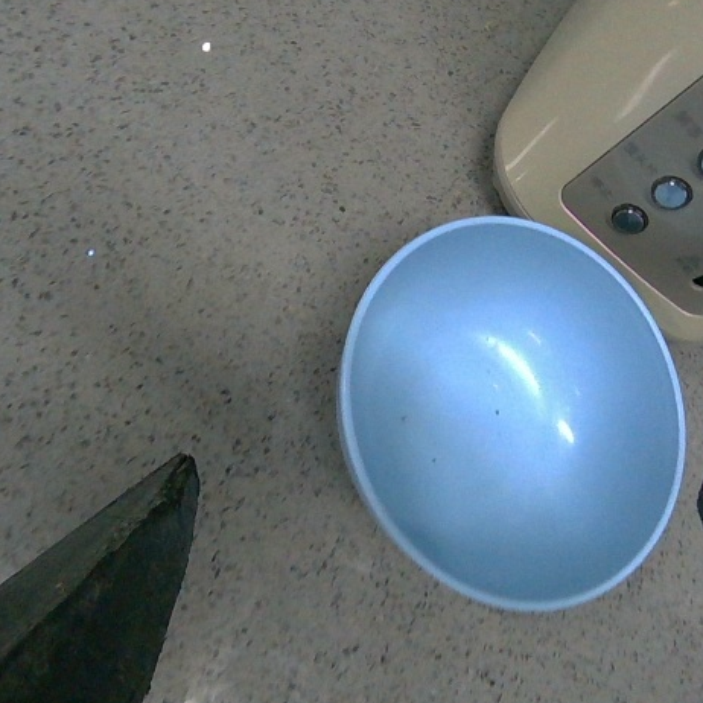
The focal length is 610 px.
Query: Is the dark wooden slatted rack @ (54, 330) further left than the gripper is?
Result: This photo doesn't show any dark wooden slatted rack.
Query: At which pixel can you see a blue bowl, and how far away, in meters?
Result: (515, 410), 0.263 m
